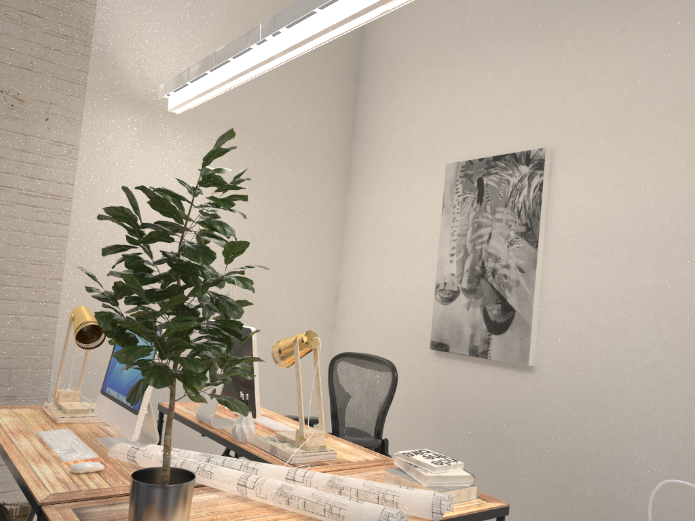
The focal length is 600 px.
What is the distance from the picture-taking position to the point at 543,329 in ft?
10.5

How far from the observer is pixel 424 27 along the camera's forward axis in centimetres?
422

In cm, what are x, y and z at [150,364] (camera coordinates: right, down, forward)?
(-47, 23, 144)

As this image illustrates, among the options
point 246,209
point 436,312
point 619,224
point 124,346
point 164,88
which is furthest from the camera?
point 246,209

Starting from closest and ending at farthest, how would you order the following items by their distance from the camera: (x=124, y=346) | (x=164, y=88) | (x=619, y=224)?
(x=124, y=346) → (x=619, y=224) → (x=164, y=88)

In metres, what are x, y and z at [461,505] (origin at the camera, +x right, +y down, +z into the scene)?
(0.38, 0.79, 2.01)

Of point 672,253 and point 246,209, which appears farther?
point 246,209

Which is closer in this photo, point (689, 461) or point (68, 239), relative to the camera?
point (689, 461)

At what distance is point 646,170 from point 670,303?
2.11ft

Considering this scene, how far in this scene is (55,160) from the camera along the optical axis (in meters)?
3.43

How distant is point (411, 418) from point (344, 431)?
1.94 feet

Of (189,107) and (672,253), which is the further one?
(189,107)

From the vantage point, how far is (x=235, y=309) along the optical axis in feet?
4.97

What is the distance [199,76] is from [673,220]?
241 centimetres

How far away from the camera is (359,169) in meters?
4.63

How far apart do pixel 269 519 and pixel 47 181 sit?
2.55 m

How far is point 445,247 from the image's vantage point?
377 cm

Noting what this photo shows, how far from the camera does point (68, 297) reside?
3.49 metres

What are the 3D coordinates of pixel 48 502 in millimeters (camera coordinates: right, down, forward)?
(-838, 652, 1687)

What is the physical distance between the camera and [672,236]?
274 centimetres

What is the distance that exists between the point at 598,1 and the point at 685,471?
2360mm

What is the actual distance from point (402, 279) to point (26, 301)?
230cm

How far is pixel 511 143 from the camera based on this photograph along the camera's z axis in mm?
3511
